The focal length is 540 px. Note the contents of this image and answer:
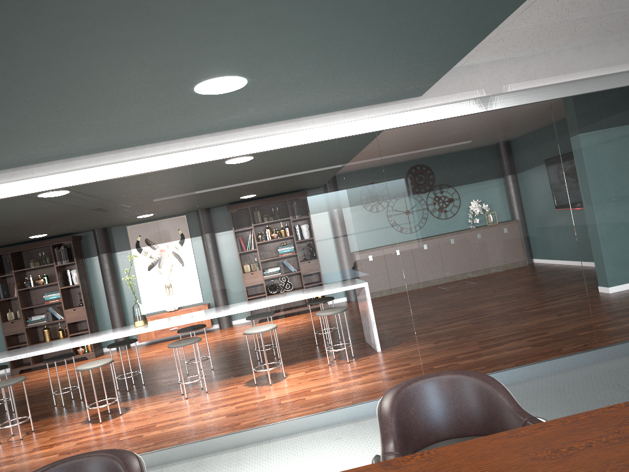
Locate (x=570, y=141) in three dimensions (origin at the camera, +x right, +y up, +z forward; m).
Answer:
(1.81, 0.67, 3.85)

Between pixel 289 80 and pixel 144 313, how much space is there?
3.59 metres

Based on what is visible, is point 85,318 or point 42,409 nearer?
point 42,409

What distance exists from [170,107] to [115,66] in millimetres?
680

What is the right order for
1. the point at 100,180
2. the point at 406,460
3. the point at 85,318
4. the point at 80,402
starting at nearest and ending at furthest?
the point at 406,460, the point at 100,180, the point at 80,402, the point at 85,318

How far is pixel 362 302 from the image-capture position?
3682 mm

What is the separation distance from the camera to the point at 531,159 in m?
3.82

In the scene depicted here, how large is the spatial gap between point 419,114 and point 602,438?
9.23ft

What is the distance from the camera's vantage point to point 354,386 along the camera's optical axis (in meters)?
3.67

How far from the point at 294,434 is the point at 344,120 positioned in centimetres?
210

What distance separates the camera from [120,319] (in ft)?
29.4

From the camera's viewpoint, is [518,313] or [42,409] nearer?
[518,313]

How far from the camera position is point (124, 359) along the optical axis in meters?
8.01

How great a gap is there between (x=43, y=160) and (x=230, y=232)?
47.6 inches

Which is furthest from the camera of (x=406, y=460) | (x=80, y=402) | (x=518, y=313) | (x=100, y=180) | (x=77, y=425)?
(x=80, y=402)

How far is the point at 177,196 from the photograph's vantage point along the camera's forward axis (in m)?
3.58

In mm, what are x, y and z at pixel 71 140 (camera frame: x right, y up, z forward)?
(-1325, 521, 2971)

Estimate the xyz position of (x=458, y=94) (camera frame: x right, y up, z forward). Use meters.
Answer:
(0.97, 0.95, 3.67)

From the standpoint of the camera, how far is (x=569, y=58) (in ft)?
12.3

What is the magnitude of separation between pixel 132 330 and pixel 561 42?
14.1ft

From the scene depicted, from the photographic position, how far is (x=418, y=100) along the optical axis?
365cm

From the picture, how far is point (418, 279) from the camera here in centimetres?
372
